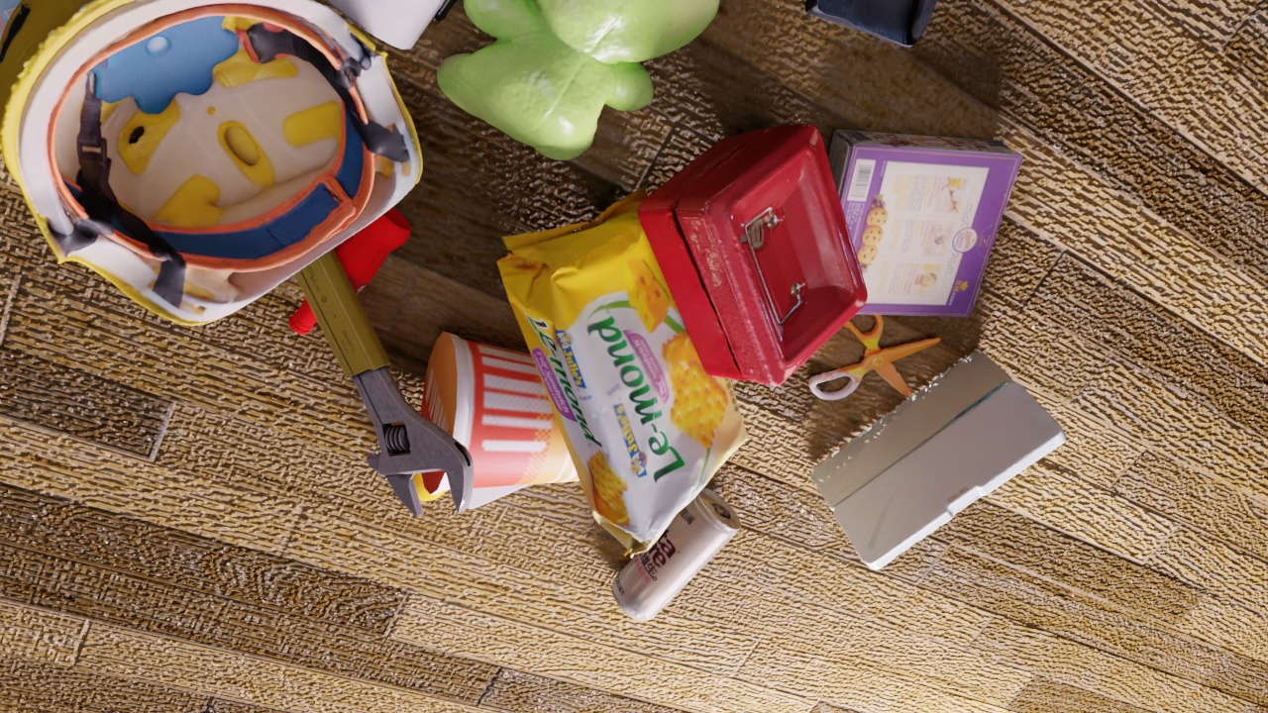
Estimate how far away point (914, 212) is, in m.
0.72
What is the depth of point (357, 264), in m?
0.66
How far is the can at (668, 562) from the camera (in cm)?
86.4
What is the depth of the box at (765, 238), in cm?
66.5
